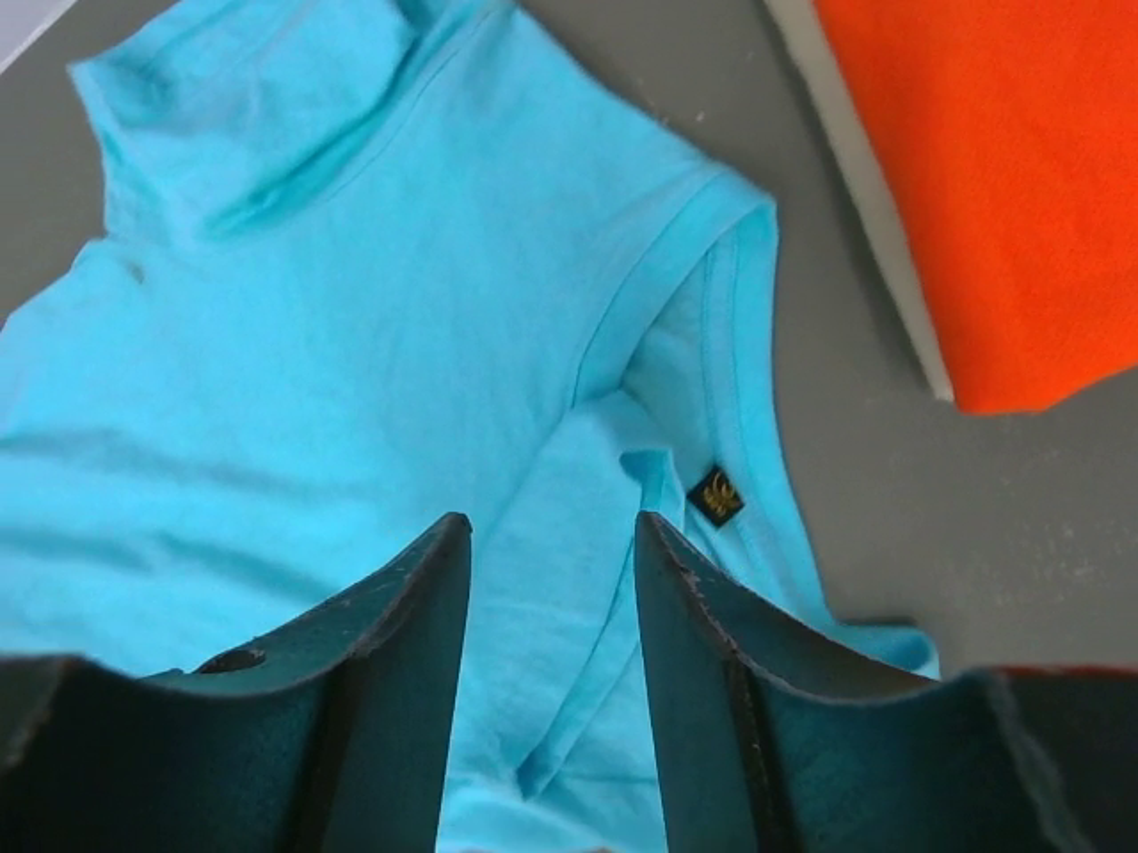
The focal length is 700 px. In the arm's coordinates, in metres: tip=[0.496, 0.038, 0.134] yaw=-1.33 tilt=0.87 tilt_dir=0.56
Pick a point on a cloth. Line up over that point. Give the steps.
Cloth: at (404, 279)
Where the gripper would land: (652, 474)
Error right in the image ≈ -0.103 m
Error up in the image ≈ 0.072 m
Image right, in the arm's axes = (cos(yaw), sin(yaw)) = (cos(-1.33), sin(-1.33)) = (0.238, -0.971)
Image up, in the arm's axes = (-sin(yaw), cos(yaw)) = (0.971, 0.238)
Move = error right × image right + error up × image up = -0.103 × (0.238, -0.971) + 0.072 × (0.971, 0.238) = (0.045, 0.117) m
Target = tip + move = (0.496, 0.038) + (0.045, 0.117) = (0.541, 0.155) m
Length of the move = √(0.045² + 0.117²) = 0.125 m
Lined up already (within 0.02 m)? 0.125 ≥ 0.02, so no
